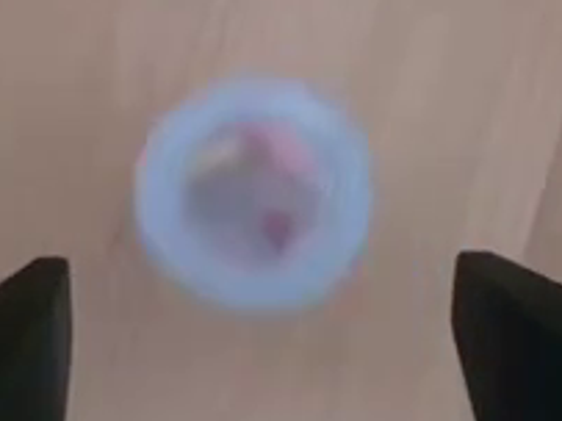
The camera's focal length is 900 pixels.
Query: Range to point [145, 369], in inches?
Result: 6.8 inches
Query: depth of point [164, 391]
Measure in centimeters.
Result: 17.4 centimeters
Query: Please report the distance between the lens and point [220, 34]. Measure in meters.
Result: 0.175 meters
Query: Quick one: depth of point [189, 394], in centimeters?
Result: 17.5 centimeters
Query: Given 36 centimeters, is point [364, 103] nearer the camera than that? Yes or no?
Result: yes
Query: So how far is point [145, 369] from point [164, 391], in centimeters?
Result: 0.6 centimeters
